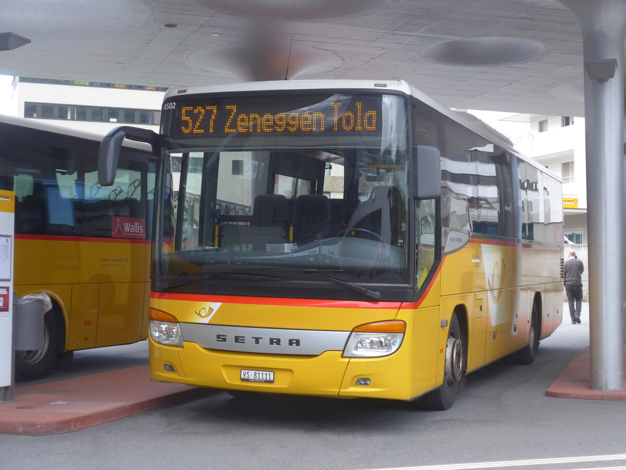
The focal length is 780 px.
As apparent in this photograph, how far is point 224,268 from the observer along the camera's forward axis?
7.11 meters

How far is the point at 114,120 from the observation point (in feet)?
222

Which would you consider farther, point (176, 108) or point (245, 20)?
point (245, 20)

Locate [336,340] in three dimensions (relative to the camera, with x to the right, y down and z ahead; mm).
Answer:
(205, 911, 6758)

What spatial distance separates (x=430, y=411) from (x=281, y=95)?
3.72 m

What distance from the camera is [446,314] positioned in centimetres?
797

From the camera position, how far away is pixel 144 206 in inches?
478

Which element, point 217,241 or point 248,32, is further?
point 248,32

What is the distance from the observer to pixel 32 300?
8.38 m

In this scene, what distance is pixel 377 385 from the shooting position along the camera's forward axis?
677 cm

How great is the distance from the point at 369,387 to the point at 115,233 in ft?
19.5

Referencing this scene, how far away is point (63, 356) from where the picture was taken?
12.3 metres

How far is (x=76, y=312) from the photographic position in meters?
10.9

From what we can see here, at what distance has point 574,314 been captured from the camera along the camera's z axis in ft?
75.6

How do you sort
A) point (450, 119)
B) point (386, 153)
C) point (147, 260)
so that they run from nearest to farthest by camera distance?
point (386, 153) < point (450, 119) < point (147, 260)

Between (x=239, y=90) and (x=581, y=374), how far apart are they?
6668mm

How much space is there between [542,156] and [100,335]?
137 ft

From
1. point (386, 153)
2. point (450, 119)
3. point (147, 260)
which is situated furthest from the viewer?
point (147, 260)

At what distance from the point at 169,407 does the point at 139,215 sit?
4.23 m

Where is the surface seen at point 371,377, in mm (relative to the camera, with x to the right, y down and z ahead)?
(506, 1231, 6762)

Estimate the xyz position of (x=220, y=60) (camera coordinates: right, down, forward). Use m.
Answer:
(-1.93, -3.63, 16.30)

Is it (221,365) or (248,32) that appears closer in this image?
(221,365)

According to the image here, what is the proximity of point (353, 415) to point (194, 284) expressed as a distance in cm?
227
